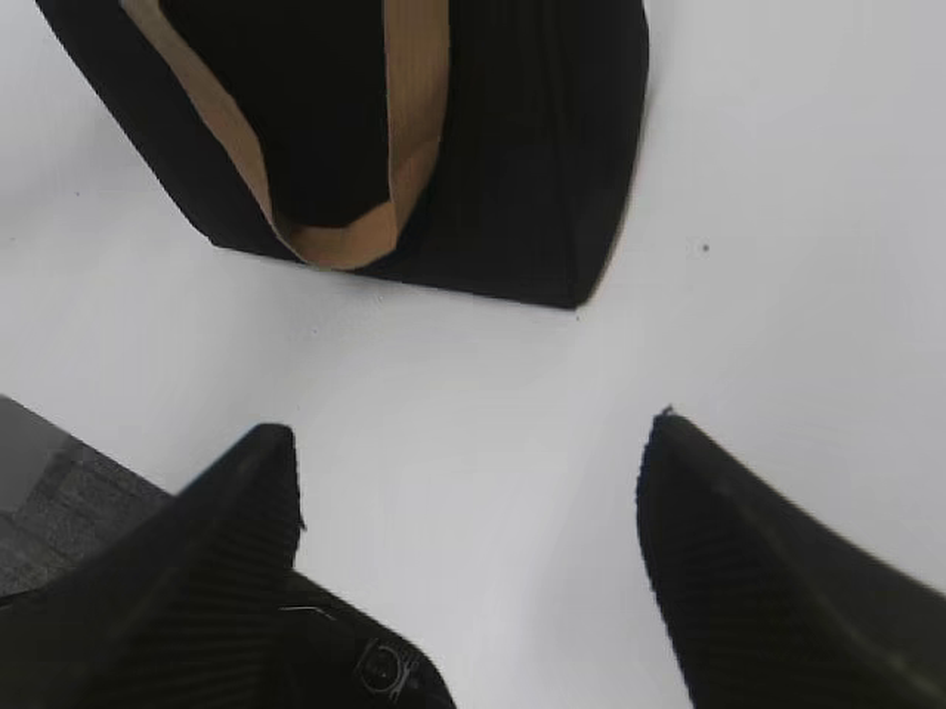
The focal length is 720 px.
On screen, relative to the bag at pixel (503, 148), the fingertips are lower.
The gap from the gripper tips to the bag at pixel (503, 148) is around 8 inches.
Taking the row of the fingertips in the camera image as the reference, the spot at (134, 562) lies below it.
